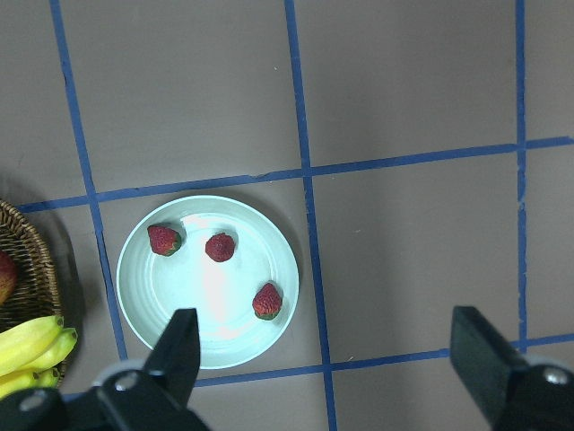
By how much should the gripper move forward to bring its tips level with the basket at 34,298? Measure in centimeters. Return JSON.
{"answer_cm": 29.2}
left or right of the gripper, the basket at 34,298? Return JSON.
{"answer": "left"}
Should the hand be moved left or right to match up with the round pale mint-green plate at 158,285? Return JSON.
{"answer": "left"}
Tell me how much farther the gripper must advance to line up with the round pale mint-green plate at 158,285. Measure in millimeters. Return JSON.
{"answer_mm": 296}
